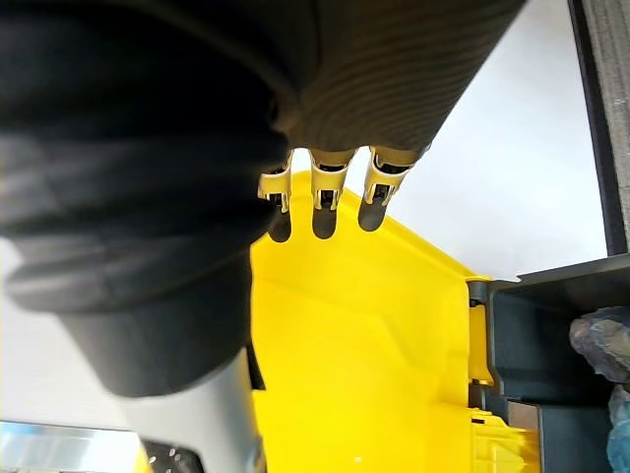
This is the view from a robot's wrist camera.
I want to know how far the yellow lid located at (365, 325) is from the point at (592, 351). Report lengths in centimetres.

20.8 centimetres.

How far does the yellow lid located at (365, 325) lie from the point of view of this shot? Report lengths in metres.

0.306 metres.

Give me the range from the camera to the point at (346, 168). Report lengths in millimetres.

136 millimetres.

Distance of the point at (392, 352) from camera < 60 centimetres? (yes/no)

Yes.

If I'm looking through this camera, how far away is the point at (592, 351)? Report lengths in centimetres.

27.2 centimetres.

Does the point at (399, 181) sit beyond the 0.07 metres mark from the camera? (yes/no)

Yes.

